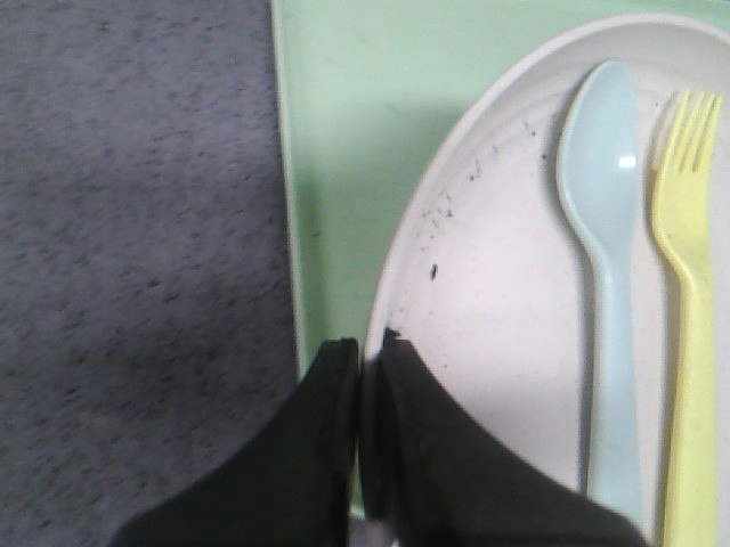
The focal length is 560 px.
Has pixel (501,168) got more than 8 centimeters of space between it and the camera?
yes
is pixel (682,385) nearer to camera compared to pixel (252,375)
yes
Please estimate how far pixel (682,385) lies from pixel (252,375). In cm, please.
15.6 centimeters
